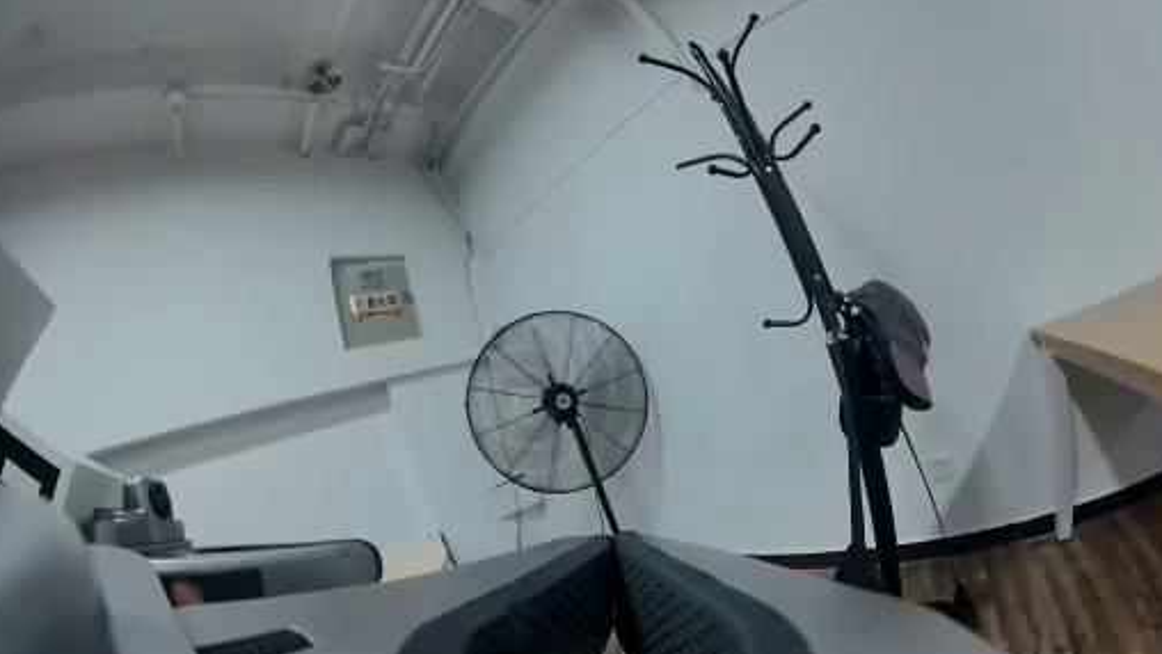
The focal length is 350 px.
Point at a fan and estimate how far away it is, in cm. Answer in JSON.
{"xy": [556, 373], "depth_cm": 157.2}
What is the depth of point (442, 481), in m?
1.990
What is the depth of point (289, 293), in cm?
156.0
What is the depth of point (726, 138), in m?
1.244
